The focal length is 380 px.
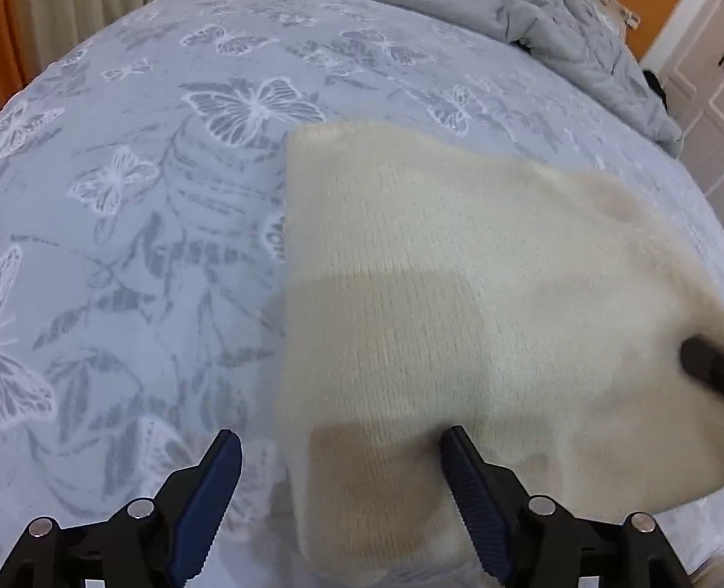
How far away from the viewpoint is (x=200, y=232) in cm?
21.9

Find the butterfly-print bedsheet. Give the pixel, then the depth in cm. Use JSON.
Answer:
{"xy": [95, 242], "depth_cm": 19.5}

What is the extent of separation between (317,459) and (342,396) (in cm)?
2.2

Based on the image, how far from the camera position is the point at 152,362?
0.556 ft

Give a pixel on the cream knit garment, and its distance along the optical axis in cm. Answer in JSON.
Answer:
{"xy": [492, 316], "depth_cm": 14.0}

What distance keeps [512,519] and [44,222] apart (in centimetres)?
30.2

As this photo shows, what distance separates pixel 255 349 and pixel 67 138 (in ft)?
0.89

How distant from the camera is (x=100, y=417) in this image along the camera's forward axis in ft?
0.48

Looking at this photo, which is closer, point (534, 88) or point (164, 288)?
point (164, 288)

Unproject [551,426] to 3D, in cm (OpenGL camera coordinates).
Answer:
(7.9, -5.2, -13.2)

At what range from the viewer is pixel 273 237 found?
0.23 metres

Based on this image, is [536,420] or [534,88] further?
[534,88]

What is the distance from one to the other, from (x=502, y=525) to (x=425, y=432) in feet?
0.17

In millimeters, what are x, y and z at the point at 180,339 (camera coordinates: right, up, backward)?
(-96, -23, -181)

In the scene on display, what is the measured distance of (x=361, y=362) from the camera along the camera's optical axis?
0.388 ft

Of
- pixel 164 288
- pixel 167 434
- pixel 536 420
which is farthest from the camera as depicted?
pixel 164 288

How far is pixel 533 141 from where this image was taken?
45.0 centimetres

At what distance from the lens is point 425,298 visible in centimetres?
13.4

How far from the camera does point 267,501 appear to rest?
0.15 metres
